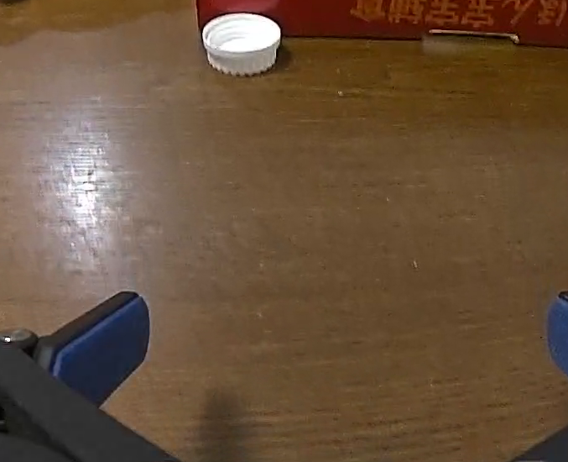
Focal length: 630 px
Query: distance camera the spot at pixel (80,110)
Result: approximately 11.6 in
Query: distance from camera to the spot at pixel (63,113)?
Result: approximately 11.6 in
Query: I need to know: is the spot at pixel (222,289) over 3.8 in from the camera?
Result: yes
